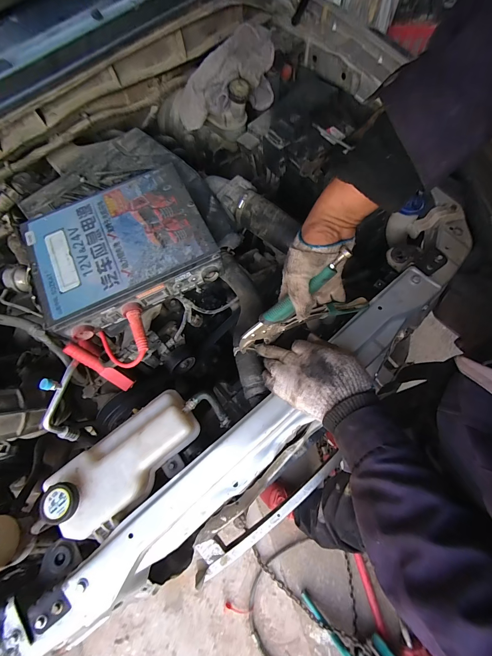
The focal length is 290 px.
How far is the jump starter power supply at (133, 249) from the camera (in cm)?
49.6
